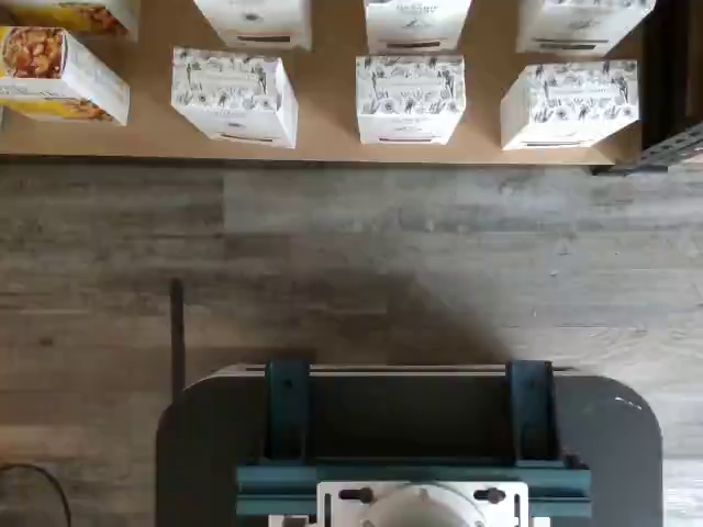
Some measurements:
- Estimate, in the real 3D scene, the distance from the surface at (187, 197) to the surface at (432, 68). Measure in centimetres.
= 45.2
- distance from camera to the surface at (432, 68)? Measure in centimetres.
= 74.6
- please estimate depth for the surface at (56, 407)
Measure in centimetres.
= 101.7
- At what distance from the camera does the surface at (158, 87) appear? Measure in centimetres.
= 94.8
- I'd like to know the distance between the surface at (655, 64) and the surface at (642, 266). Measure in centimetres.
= 28.7
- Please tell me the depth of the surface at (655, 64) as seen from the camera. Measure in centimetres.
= 93.1
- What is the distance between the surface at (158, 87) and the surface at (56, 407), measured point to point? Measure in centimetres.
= 50.6
